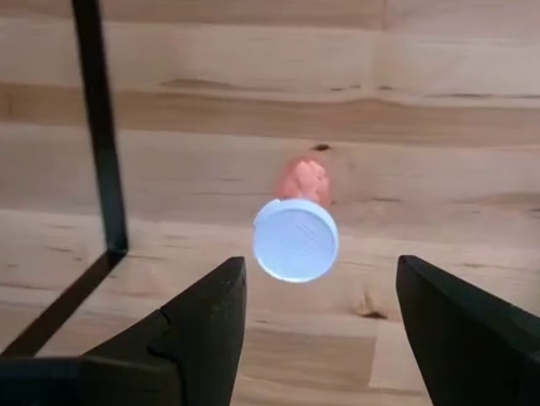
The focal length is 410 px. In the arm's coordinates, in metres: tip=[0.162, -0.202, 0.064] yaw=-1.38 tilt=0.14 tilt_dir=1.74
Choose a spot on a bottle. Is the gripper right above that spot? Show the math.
Bottle: pixel (297, 239)
Where the gripper would land: (331, 247)
Offset right in the image ≈ -0.011 m
Offset up in the image ≈ 0.002 m
Image right, in the arm's axes = (cos(yaw), sin(yaw)) = (cos(-1.38), sin(-1.38)) = (0.190, -0.982)
Image up, in the arm's axes = (-sin(yaw), cos(yaw)) = (0.982, 0.190)
Move = offset right * image right + offset up * image up = -0.011 * (0.190, -0.982) + 0.002 * (0.982, 0.190) = (0.000, 0.011) m
Goal = tip + move = (0.162, -0.202) + (0.000, 0.011) = (0.162, -0.191) m
Distance to move = sqrt(0.000^2 + 0.011^2) = 0.011 m
Lined up (within 0.02 m)? 0.011 < 0.02, so yes
